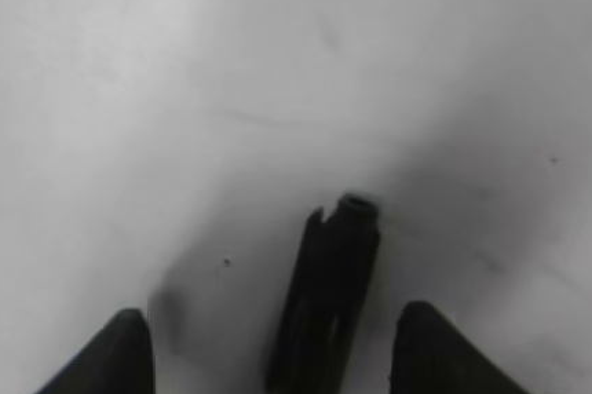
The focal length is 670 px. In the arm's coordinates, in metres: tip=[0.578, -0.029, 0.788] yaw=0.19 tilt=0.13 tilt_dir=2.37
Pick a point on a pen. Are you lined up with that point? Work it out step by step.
Pen: at (313, 383)
Where the gripper would land: (274, 363)
Error right in the picture ≈ 0.007 m
Error up in the picture ≈ -0.001 m
Picture right, in the arm's axes = (cos(yaw), sin(yaw)) = (cos(0.19), sin(0.19)) = (0.982, 0.189)
Picture up, in the arm's axes = (-sin(yaw), cos(yaw)) = (-0.189, 0.982)
Move = error right × picture right + error up × picture up = 0.007 × (0.982, 0.189) + (-0.001) × (-0.189, 0.982) = (0.007, 0.000) m
Goal = tip + move = (0.578, -0.029) + (0.007, 0.000) = (0.585, -0.029) m
Distance to move = √(0.007² + 0.000²) = 0.007 m
Lined up (within 0.02 m)? 0.007 < 0.02, so yes
